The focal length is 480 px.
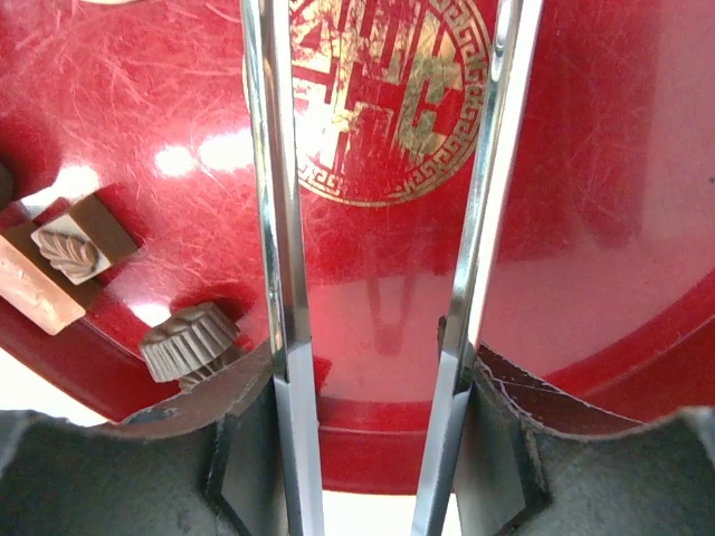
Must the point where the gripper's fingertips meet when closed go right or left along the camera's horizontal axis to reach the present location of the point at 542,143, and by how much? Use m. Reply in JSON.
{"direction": "right", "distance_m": 0.048}

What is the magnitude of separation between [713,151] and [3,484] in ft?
0.550

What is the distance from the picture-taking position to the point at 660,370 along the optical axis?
16.7 centimetres

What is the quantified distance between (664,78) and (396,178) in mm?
77

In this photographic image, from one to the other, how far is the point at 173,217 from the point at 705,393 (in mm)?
186

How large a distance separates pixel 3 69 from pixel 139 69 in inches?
1.58

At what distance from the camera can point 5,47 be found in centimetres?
13.9

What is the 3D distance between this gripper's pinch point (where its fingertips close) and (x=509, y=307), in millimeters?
52

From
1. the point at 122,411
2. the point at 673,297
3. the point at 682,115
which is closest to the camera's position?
the point at 682,115

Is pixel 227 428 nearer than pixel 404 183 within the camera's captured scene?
Yes

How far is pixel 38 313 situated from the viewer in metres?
0.170

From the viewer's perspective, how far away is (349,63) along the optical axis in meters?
0.131

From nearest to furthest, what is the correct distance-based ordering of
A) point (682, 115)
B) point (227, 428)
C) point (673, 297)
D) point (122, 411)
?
point (227, 428) < point (682, 115) < point (673, 297) < point (122, 411)

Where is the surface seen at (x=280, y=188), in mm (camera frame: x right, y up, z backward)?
(-14, 14, -87)

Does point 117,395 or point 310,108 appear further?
point 117,395

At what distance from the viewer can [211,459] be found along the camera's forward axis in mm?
61

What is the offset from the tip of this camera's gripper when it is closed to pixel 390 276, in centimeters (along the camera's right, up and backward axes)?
(0.6, 1.4, -1.7)

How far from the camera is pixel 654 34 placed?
119 millimetres

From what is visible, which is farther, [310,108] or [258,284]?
[258,284]

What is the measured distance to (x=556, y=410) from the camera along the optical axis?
0.075 m

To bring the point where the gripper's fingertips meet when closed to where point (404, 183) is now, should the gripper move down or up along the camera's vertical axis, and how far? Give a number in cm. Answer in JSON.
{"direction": "up", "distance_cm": 4.3}

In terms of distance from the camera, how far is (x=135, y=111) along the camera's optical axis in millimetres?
145

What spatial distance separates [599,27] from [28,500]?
14.3 centimetres

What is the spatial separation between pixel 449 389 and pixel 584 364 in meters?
0.103

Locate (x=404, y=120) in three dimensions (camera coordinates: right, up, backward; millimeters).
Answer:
(14, 42, -138)

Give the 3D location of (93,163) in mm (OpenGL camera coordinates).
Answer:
(-83, 33, -155)

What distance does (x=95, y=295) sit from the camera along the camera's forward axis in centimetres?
17.4
